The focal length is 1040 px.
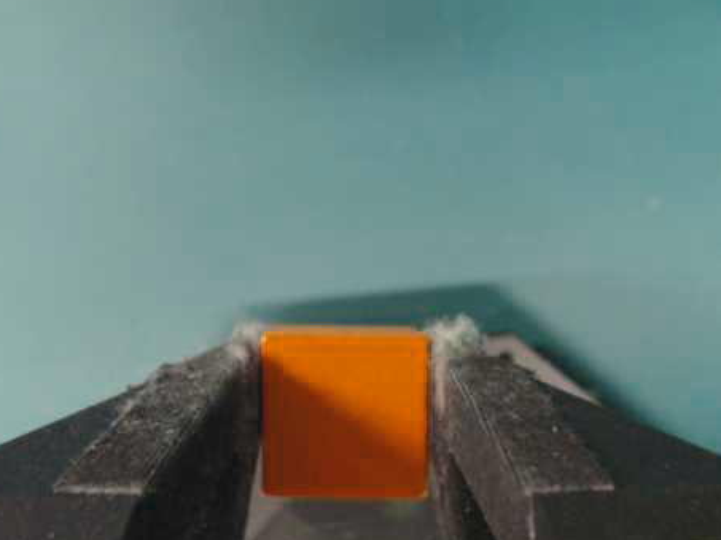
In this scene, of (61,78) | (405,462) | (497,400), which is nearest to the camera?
(497,400)

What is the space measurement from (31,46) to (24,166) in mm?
32

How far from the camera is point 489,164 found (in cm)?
28.8

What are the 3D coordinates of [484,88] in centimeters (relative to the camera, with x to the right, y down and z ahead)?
(3.4, -4.9, 28.6)

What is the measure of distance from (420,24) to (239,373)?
17.4cm

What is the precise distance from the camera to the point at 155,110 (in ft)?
0.938

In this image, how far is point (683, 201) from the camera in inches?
11.40

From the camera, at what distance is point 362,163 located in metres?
0.288

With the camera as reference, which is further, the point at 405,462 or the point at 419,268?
the point at 419,268

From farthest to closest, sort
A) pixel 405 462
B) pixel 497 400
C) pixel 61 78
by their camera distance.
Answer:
pixel 61 78
pixel 405 462
pixel 497 400

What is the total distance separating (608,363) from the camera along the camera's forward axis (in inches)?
11.61

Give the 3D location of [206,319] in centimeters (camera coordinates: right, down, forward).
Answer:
(-4.4, 1.4, 29.3)

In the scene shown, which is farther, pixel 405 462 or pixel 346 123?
pixel 346 123

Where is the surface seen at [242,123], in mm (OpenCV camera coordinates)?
(-32, -40, 286)

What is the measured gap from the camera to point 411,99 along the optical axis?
28.6 cm

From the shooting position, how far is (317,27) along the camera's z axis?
28.4 cm

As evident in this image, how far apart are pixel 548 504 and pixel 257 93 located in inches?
8.41

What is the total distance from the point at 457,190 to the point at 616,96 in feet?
0.164

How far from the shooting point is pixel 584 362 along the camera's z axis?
0.968 ft

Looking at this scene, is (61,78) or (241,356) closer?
(241,356)

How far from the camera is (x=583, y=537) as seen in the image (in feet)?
0.265

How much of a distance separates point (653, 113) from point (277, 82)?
103 mm
